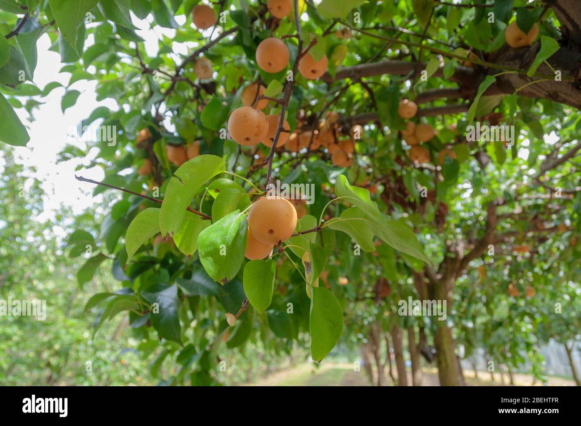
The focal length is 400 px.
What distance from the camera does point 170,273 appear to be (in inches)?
56.3

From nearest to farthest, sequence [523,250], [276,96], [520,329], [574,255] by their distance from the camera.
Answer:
[276,96] → [574,255] → [523,250] → [520,329]

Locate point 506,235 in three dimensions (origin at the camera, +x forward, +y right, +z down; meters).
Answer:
(3.28, 1.79, 0.19)

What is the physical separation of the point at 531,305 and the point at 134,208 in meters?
4.77

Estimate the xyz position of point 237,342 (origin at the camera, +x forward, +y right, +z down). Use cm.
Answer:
(153, -21, 50)

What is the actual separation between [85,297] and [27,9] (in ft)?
23.8

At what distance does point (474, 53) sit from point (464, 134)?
1.77 ft

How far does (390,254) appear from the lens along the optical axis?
1825 millimetres

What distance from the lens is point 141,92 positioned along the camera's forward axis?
1.72 meters

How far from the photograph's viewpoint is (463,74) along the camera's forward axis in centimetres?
144

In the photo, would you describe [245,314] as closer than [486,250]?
Yes

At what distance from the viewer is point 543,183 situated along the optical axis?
287 cm

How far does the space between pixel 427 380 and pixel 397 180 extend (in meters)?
13.5

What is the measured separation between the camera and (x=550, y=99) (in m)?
1.17

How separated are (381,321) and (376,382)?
6569 mm

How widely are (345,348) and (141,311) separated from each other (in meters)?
18.6

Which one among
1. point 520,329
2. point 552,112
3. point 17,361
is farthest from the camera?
point 17,361

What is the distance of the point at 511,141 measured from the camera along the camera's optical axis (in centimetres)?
170

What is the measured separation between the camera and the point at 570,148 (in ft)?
8.84

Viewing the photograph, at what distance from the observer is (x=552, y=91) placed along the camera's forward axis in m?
1.13

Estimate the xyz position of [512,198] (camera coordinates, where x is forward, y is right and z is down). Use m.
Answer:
(3.05, 1.72, -0.11)

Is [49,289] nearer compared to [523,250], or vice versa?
[523,250]

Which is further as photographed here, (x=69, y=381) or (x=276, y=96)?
(x=69, y=381)
